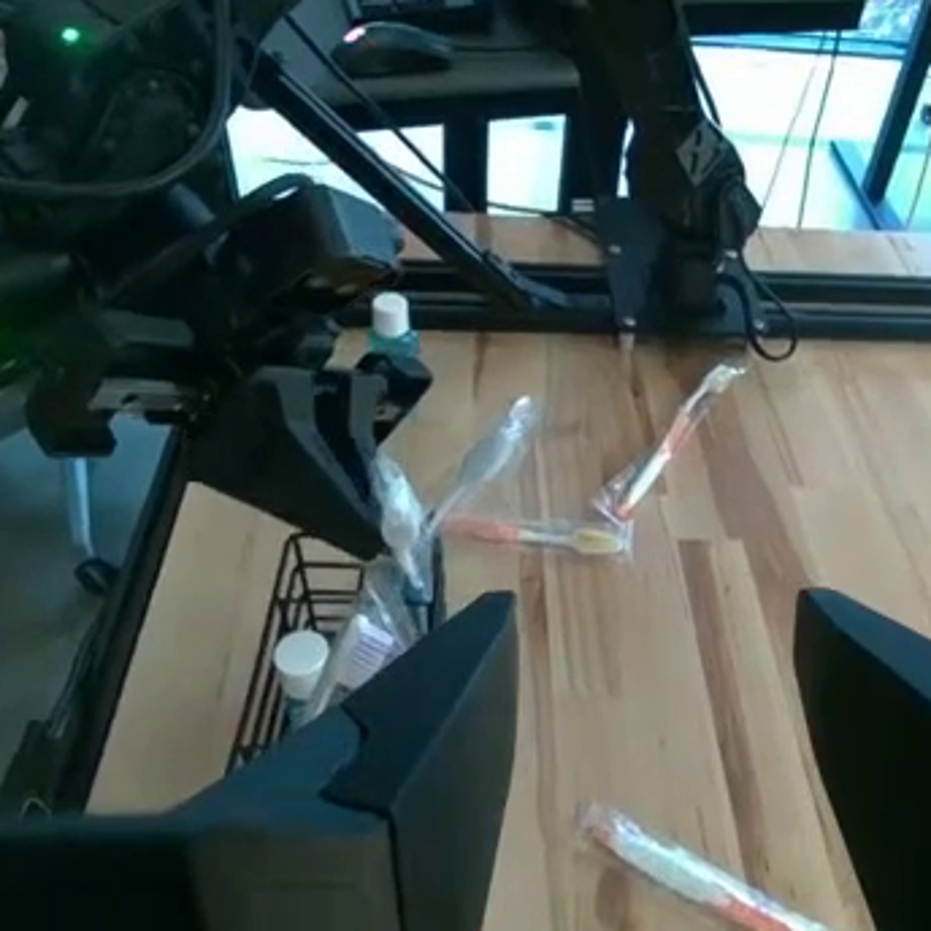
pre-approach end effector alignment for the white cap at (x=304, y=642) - 13.5 centimeters left; 14.7 centimeters down
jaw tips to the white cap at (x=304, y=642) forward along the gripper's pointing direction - 23.2 centimeters
